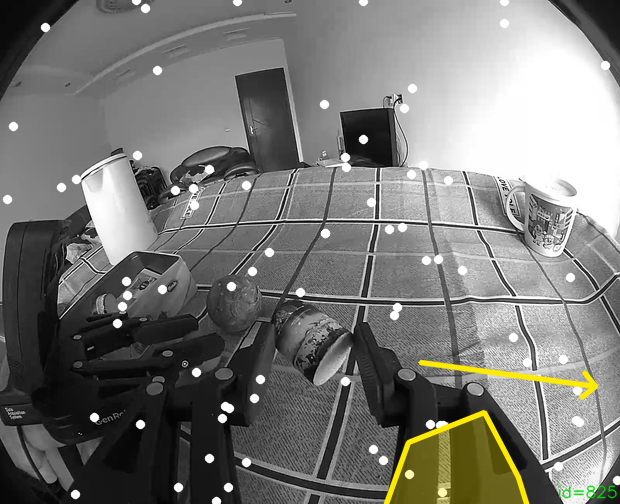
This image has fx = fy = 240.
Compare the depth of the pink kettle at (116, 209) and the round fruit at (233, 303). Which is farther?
the pink kettle
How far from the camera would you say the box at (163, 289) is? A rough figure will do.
approx. 22 cm
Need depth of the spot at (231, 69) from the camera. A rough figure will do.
approx. 289 cm
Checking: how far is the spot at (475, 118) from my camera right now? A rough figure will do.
approx. 80 cm
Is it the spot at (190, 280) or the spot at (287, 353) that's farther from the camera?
the spot at (190, 280)
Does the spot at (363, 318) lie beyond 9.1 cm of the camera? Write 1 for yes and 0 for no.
1
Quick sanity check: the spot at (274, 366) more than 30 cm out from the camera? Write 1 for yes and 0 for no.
0
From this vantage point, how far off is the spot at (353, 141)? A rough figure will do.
approx. 180 cm
